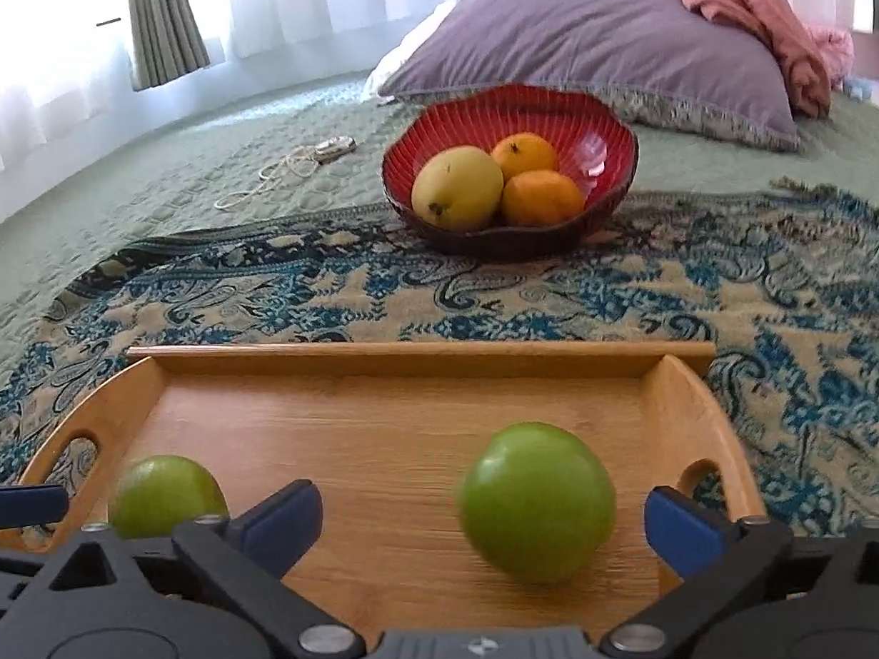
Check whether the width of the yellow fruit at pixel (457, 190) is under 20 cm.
Yes.
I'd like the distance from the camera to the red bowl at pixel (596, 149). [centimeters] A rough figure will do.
42 cm.
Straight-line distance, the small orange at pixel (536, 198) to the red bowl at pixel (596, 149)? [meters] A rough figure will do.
0.08 m.
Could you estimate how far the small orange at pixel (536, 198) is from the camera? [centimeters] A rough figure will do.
40 cm.
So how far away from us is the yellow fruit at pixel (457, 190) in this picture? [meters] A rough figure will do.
0.38 m.
